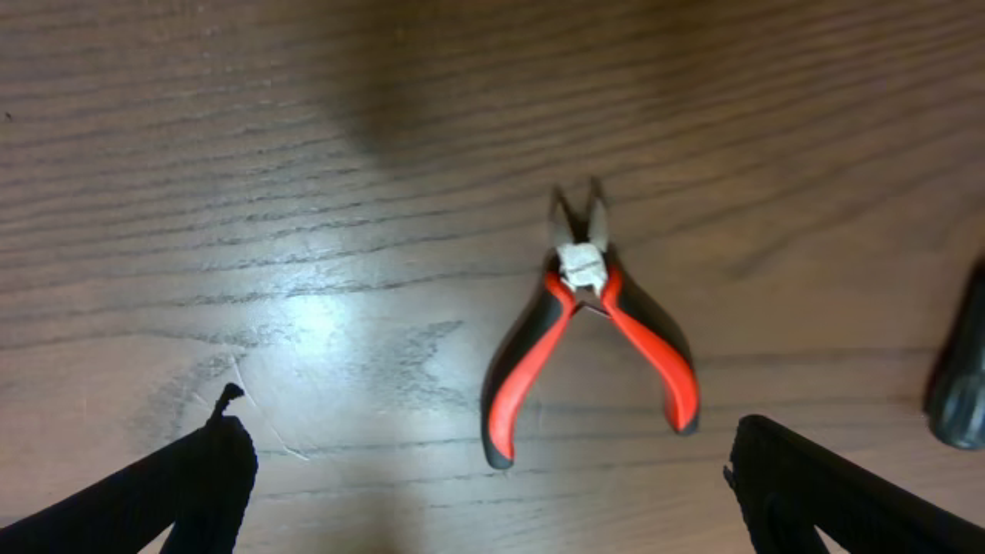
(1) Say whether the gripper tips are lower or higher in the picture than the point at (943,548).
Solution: higher
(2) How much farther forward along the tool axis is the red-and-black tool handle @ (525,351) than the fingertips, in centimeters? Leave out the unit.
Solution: 7.4
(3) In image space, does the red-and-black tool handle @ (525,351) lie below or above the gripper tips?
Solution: above
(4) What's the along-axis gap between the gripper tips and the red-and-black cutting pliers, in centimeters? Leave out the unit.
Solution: 7.7
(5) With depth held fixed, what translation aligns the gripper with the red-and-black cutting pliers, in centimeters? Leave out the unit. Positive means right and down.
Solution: [+3.0, -0.6]
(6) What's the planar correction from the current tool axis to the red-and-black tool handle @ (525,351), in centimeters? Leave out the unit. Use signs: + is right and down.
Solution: [+1.3, +2.5]
